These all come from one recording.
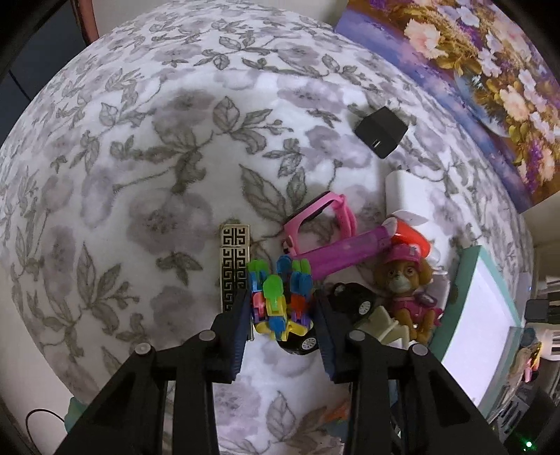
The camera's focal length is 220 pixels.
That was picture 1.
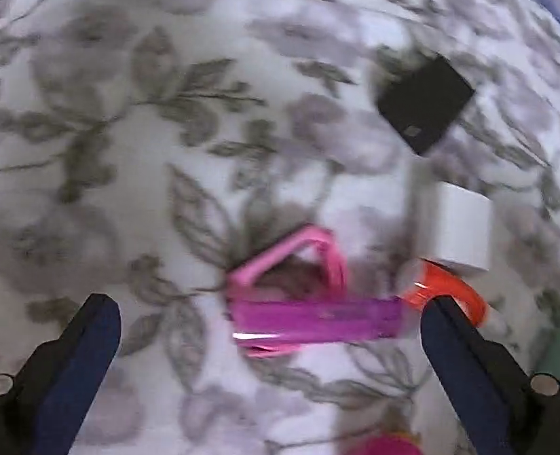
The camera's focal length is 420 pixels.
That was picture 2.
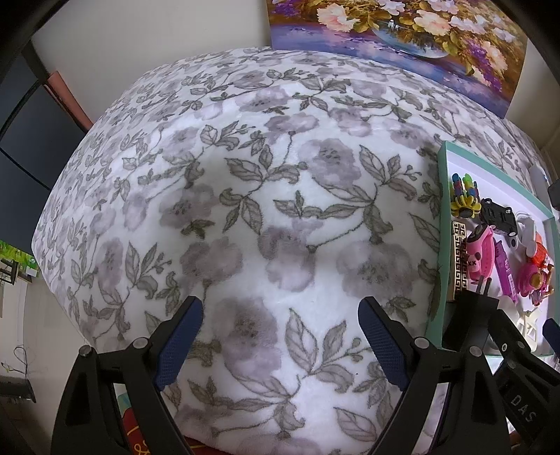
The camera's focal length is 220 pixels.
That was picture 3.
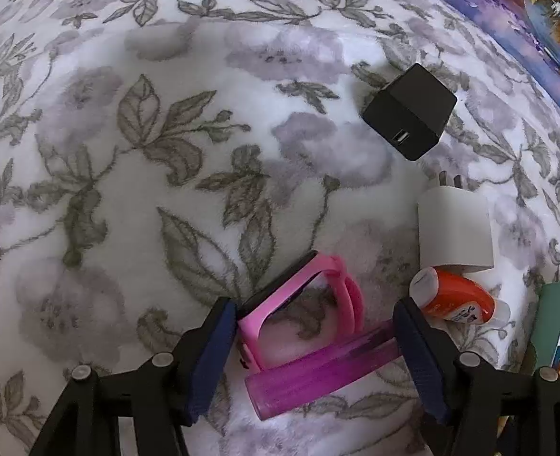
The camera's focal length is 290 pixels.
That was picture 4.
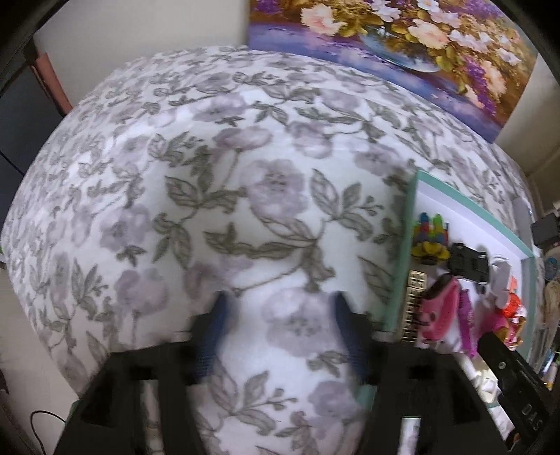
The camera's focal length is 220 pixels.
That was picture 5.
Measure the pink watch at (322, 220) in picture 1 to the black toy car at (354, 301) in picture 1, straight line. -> The actual distance between the pink watch at (322, 220) in picture 1 and the black toy car at (354, 301) in picture 1 is close to 6.9 cm.
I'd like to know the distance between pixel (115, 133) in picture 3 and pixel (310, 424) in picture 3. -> In the real scene, pixel (115, 133) in picture 3 and pixel (310, 424) in picture 3 are separated by 58.8 cm, point to point.
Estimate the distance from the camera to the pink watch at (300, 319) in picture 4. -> Seen from the camera, the pink watch at (300, 319) in picture 4 lies at a depth of 13.0 cm.
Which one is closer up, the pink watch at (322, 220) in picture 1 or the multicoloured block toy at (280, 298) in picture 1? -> Depth-wise, of the pink watch at (322, 220) in picture 1 and the multicoloured block toy at (280, 298) in picture 1, the nearer is the multicoloured block toy.
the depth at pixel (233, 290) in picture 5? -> The depth of pixel (233, 290) in picture 5 is 17.0 cm.
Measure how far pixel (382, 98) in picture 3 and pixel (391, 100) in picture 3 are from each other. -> Between pixel (382, 98) in picture 3 and pixel (391, 100) in picture 3, the distance is 1.5 cm.
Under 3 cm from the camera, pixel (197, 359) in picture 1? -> No
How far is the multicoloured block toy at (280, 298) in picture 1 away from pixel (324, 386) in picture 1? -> As the crow flies, the multicoloured block toy at (280, 298) in picture 1 to pixel (324, 386) in picture 1 is 10.4 cm.
